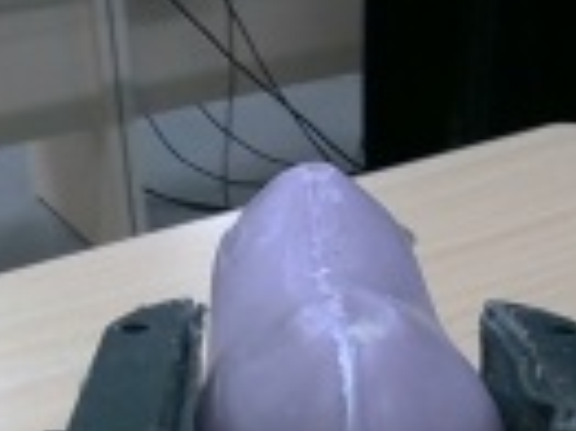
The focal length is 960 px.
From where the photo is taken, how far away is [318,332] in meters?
0.087

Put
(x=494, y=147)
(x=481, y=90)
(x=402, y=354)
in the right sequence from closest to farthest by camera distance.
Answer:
(x=402, y=354)
(x=494, y=147)
(x=481, y=90)

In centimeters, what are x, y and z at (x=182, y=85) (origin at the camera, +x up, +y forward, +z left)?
(27.1, 206.2, 22.6)

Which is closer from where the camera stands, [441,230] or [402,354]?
[402,354]

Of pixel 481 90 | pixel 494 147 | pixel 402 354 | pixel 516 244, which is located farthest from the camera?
pixel 481 90

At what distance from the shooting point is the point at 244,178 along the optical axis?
227.8cm

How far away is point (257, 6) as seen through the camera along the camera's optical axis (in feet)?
6.835

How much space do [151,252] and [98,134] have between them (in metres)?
1.503

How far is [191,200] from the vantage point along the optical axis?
7.484ft

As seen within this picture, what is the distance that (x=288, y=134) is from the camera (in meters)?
2.237

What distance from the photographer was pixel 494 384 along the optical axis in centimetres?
10.1

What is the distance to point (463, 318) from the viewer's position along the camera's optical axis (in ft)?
1.597

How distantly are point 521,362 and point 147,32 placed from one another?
1.959 metres

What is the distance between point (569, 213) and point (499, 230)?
55 mm

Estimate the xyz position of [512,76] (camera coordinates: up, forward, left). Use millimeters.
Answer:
(247, 1771, -404)

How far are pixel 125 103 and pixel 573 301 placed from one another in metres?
1.596

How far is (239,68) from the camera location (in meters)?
2.004

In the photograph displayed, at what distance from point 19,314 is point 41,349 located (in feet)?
0.133

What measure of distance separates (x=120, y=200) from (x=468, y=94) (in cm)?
76.9

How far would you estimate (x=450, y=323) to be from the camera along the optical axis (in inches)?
19.01

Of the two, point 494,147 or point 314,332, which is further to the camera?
point 494,147

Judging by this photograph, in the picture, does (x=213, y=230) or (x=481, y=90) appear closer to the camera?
(x=213, y=230)

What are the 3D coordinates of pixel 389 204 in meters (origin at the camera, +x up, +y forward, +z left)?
(0.006, 0.629, -0.065)
